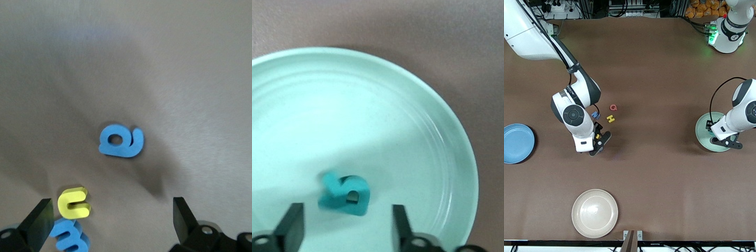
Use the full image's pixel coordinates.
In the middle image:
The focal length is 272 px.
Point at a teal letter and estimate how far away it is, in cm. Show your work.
Position in the image: (343, 194)
Edges: (322, 189), (369, 198)
Size in pixels = √((369 - 322)² + (198 - 189)²) = 48 px
Actual size ≈ 3.4 cm
Depth = focal length · actual size / size in pixels = 272 · 3.4 / 48 = 19.3 cm
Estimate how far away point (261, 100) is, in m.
0.171
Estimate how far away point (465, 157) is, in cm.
17.0
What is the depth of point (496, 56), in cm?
17.9
